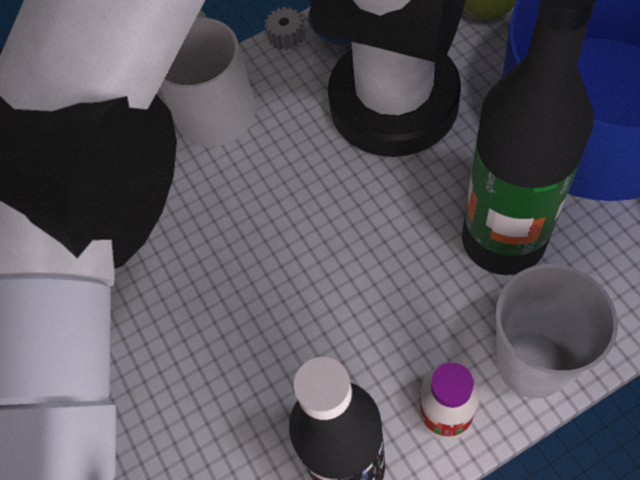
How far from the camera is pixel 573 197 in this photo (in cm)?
69.7

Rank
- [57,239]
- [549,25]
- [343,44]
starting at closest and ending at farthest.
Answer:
[57,239] < [549,25] < [343,44]

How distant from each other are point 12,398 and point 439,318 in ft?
1.295

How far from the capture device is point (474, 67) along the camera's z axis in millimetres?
776

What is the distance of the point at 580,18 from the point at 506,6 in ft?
1.217

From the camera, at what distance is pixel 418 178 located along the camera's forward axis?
0.722 metres

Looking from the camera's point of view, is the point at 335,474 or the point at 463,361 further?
the point at 463,361

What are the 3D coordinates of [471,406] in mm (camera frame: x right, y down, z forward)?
(111, 122, 550)

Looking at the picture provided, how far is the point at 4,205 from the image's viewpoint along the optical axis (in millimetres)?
364

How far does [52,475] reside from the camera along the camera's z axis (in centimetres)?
34.3

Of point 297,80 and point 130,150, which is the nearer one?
point 130,150

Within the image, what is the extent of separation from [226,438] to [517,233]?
29.1cm

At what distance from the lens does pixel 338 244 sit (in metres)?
0.698

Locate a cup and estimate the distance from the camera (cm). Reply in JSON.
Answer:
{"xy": [552, 328], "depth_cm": 62.1}

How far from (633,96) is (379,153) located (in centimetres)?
25.6

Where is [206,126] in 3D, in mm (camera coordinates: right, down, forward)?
(-111, -111, 732)

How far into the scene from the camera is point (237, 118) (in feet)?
2.431

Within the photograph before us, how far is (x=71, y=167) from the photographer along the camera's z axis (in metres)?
0.348
